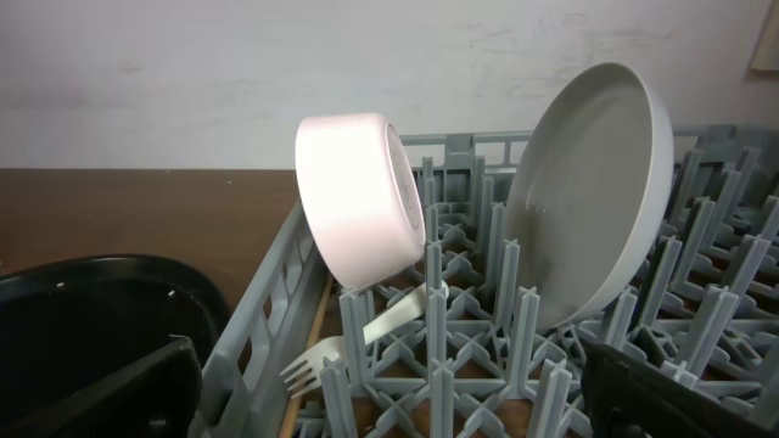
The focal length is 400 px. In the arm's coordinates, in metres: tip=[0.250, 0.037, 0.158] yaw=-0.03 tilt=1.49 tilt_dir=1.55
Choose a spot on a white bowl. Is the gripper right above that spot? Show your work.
White bowl: at (359, 200)
Going straight down, the gripper lands: below the picture
Gap right in the picture: about -0.017 m
Gap up in the picture: about 0.128 m
Picture right, in the arm's axes = (cos(yaw), sin(yaw)) = (cos(-0.03), sin(-0.03)) = (1.000, -0.030)
Picture up, in the arm's axes = (-sin(yaw), cos(yaw)) = (0.030, 1.000)
Move = gap right * picture right + gap up * picture up = -0.017 * (1.000, -0.030) + 0.128 * (0.030, 1.000) = (-0.013, 0.129) m
Target = tip + move = (0.250, 0.037) + (-0.013, 0.129) = (0.237, 0.166) m
Distance to move = sqrt((-0.013)^2 + 0.129^2) = 0.130 m
Lined up (within 0.02 m)? 0.130 >= 0.02, so no
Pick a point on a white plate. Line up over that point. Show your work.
White plate: at (598, 194)
Going straight down, the gripper lands: below the picture
Gap right in the picture: about 0.128 m
Gap up in the picture: about 0.158 m
Picture right, in the arm's axes = (cos(yaw), sin(yaw)) = (cos(-0.03), sin(-0.03)) = (1.000, -0.030)
Picture up, in the arm's axes = (-sin(yaw), cos(yaw)) = (0.030, 1.000)
Move = gap right * picture right + gap up * picture up = 0.128 * (1.000, -0.030) + 0.158 * (0.030, 1.000) = (0.133, 0.154) m
Target = tip + move = (0.250, 0.037) + (0.133, 0.154) = (0.383, 0.191) m
Distance to move = sqrt(0.133^2 + 0.154^2) = 0.203 m
Lined up before moving (within 0.02 m)? 0.203 >= 0.02, so no
